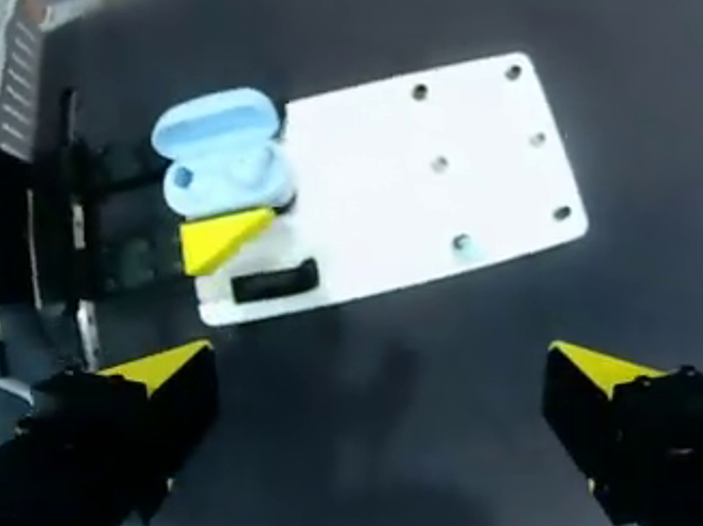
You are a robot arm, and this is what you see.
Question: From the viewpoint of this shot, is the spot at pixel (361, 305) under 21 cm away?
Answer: no

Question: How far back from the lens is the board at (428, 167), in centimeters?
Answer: About 32.6 cm from the camera.

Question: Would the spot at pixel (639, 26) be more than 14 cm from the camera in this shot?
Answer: yes

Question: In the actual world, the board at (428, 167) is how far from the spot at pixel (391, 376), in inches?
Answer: approx 6.1 in

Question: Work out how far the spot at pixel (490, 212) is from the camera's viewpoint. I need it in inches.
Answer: It's 12.5 in away.

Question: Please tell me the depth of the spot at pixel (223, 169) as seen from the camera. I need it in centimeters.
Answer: I'd estimate 16.7 cm.

